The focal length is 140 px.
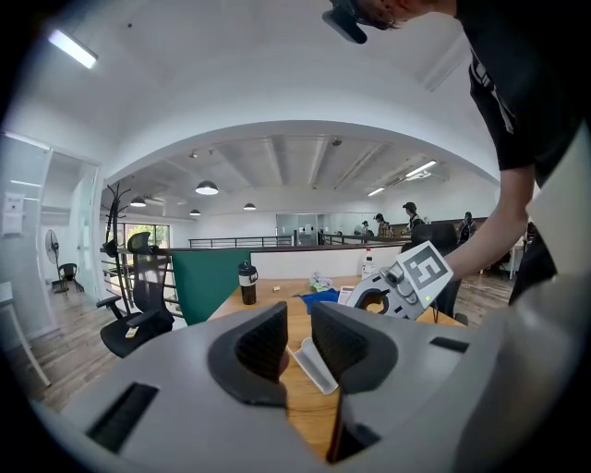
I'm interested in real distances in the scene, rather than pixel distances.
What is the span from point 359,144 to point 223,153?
3.729m

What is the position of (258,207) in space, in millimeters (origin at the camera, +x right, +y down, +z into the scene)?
(-1624, -1196, 5854)

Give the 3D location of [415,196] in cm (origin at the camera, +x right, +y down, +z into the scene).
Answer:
(407.6, -131.5, 377.5)

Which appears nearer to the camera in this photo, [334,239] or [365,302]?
[365,302]

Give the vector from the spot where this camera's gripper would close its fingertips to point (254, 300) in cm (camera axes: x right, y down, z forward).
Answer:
(-21.7, 28.3, 54.3)

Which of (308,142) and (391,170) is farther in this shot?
(391,170)

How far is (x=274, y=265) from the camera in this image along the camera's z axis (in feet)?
3.375

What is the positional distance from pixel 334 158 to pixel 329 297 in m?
4.289

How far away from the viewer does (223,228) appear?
5914 millimetres

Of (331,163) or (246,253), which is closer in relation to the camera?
(246,253)

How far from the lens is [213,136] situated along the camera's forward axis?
1147mm

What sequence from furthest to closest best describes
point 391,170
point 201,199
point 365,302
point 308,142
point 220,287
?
1. point 201,199
2. point 391,170
3. point 308,142
4. point 220,287
5. point 365,302

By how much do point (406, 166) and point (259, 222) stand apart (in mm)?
5997

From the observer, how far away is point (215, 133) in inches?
43.89

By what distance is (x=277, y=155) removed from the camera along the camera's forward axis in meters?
3.811

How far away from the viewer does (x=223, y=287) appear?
99.6 centimetres

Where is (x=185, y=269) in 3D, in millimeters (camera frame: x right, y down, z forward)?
(-916, 287, 958)

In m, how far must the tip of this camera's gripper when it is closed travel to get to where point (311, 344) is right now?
0.392

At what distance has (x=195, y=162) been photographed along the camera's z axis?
10.737 feet

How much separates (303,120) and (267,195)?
497.9 cm

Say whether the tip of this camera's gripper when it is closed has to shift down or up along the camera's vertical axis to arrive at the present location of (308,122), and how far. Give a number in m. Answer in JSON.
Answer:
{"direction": "up", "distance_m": 1.112}

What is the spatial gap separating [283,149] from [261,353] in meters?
4.268

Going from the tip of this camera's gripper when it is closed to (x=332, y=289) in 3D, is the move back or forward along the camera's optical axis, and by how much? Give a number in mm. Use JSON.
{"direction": "forward", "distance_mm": 636}

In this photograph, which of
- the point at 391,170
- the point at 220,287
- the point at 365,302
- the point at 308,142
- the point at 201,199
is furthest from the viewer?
the point at 201,199

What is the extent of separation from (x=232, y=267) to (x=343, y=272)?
866 millimetres

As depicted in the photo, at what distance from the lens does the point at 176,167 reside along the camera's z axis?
3179 millimetres

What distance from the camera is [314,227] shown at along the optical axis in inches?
237.92
